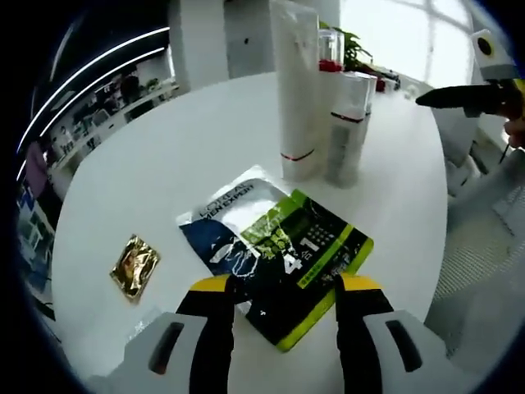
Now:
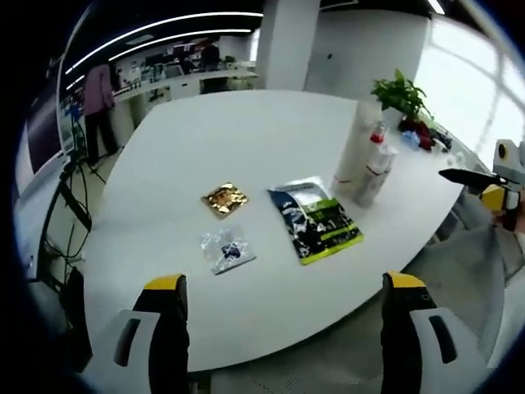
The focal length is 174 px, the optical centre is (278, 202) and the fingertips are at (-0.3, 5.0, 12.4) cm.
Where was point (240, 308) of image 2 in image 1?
out of view
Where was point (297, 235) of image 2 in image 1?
[250, 299]
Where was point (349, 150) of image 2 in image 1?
[289, 95]
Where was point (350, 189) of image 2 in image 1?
[317, 163]
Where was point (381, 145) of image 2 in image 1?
[342, 73]
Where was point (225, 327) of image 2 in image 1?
out of view
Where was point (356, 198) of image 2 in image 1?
[331, 176]
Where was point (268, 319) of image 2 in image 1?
out of view
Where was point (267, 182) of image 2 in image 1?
[182, 211]
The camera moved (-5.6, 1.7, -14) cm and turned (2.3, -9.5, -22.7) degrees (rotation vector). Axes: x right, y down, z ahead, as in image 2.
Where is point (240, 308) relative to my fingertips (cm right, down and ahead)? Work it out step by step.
Same point in image 1: out of view, so can't triangulate
Estimated depth: about 17.5 cm
Right of the camera: about -4.5 cm
Down from the camera: about 12.5 cm
Offset = (right, down, depth) - fingertips = (-4.5, 12.5, 17.5) - (-0.3, 5.0, 12.4) = (-4.2, 7.5, 5.1) cm
Would the fingertips close on that exact spot? no
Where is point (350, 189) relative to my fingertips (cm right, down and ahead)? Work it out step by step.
Same point in image 1: (317, 163)
Lens distortion: small
With the camera's turn undone = (317, 163) rotated by (-2.3, 9.5, 22.7) degrees = (359, 193)
Disparity in x = 359 - 350 = 9 px, too small to triangulate
Estimated depth: about 31.5 cm
Right of the camera: about 13.8 cm
Down from the camera: about -2.5 cm
Offset = (right, down, depth) - fingertips = (13.8, -2.5, 31.5) - (-0.3, 5.0, 12.4) = (14.1, -7.5, 19.1) cm
Would the fingertips close on that exact spot? no
